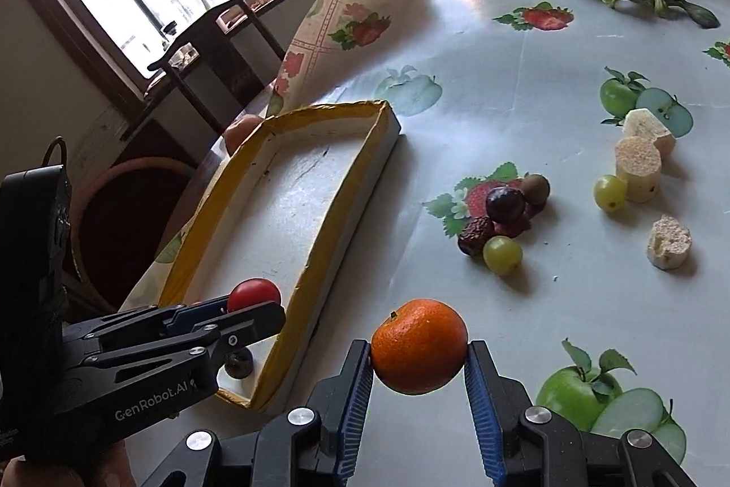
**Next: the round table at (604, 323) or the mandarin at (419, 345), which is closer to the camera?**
Pretty sure it's the mandarin.

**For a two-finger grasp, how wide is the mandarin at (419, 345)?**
I'd estimate 3.5 centimeters.

